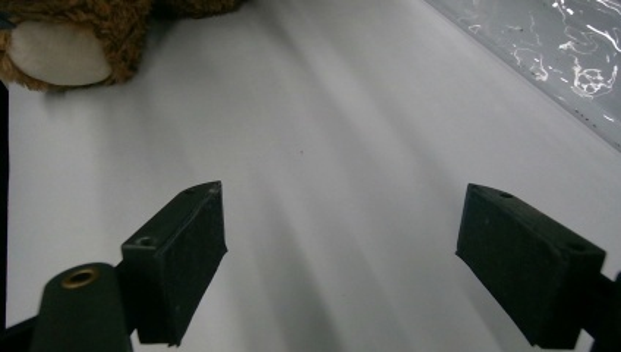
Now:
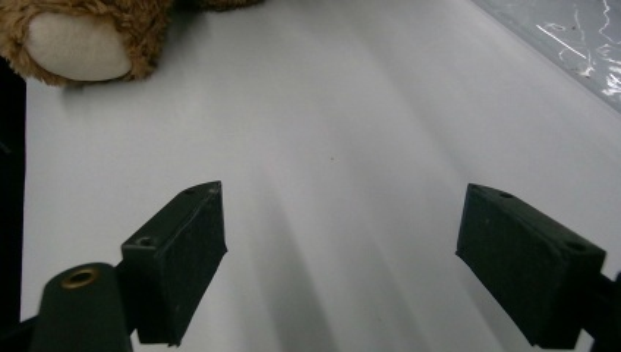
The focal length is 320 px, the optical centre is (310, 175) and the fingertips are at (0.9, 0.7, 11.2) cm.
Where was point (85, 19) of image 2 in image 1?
[66, 27]
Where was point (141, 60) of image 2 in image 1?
[121, 65]
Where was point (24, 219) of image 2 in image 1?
[9, 218]
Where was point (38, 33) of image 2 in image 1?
[21, 40]
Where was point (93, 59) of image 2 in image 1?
[74, 64]
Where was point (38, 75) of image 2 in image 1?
[21, 81]
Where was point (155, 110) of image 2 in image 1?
[136, 112]
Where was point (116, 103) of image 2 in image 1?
[98, 106]
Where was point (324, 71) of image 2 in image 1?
[297, 72]
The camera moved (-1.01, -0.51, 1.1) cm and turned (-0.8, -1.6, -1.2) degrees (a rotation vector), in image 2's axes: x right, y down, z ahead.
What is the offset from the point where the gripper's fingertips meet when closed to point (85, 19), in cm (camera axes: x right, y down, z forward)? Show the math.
Match in image 1: (66, 27)
Lens distortion: small
Without the rotation = (66, 27) rotated by (0.8, 1.6, 1.2) degrees = (81, 20)
Disparity in x = 81 − 85 = -4 px, too small to triangulate
Depth by eye ≈ 16.1 cm
Right of the camera = (x − centre x) × depth / focal length = (85 − 310) × 16.1 / 320 = -11.3 cm
Down from the camera = (y − centre y) × depth / focal length = (19 − 175) × 16.1 / 320 = -7.8 cm
Offset = (right, down, depth) − fingertips = (-11.3, -7.8, 16.1) − (0.9, 0.7, 11.2) = (-12.2, -8.5, 4.9) cm
If I closed now, would that point be between the fingertips? no
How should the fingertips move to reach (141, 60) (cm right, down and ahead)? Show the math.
Match in image 1: (121, 65)
Lens distortion: small
Without the rotation = (121, 65) rotated by (0.8, 1.6, 1.2) degrees = (134, 58)
Disparity in x = 134 − 141 = -7 px, too small to triangulate
Depth by eye ≈ 18.8 cm
Right of the camera = (x − centre x) × depth / focal length = (141 − 310) × 18.8 / 320 = -9.9 cm
Down from the camera = (y − centre y) × depth / focal length = (60 − 175) × 18.8 / 320 = -6.8 cm
Offset = (right, down, depth) − fingertips = (-9.9, -6.8, 18.8) − (0.9, 0.7, 11.2) = (-10.8, -7.5, 7.6) cm
If I closed now, would that point be between the fingertips? no
